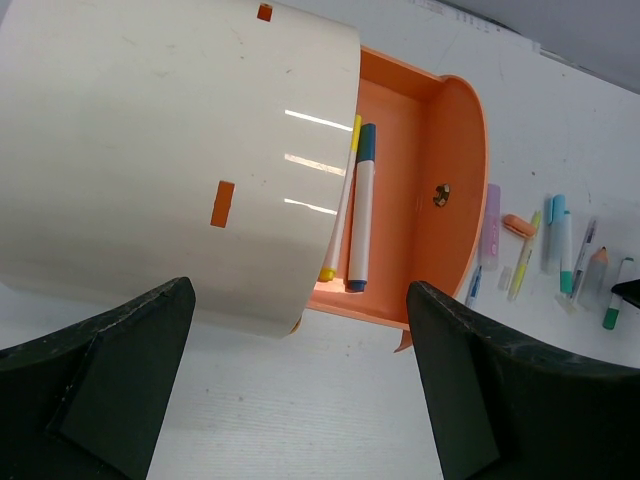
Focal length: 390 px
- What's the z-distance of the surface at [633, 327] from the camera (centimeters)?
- From the viewpoint of this photo, the surface at [633, 327] is 58.3 cm away.
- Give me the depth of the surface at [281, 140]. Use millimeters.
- From the lens, the surface at [281, 140] is about 193 mm away.
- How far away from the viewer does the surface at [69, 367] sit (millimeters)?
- From the viewpoint of this photo, the surface at [69, 367] is 76 mm away.
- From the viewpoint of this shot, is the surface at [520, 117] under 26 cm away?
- no
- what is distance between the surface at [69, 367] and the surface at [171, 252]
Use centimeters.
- The estimated distance from the surface at [171, 252] to the surface at [69, 367] is 12.3 cm.
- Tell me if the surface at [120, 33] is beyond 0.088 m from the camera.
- yes
